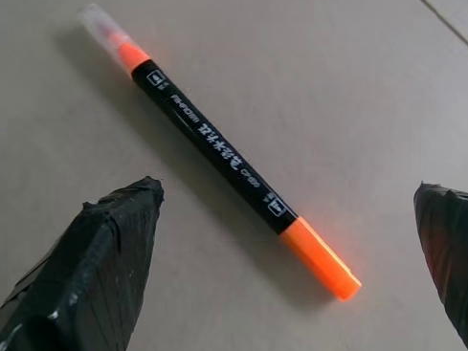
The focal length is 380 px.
* **real length of the orange-ended pen:** 6.2in
* **the orange-ended pen depth (from camera):** 5.5in
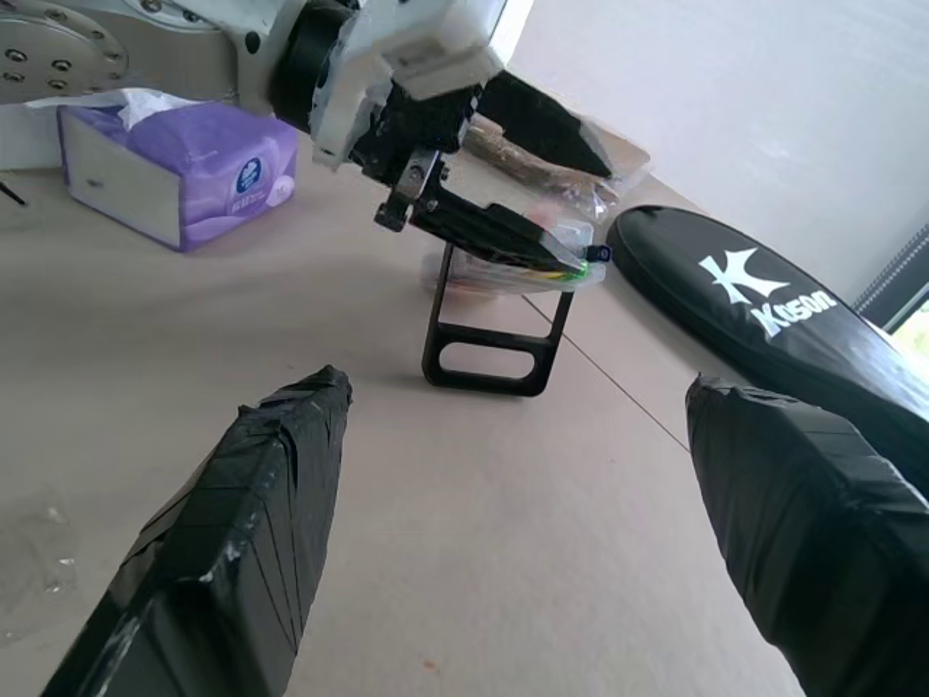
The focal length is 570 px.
* **the purple tissue pack depth (from camera):** 13.0in
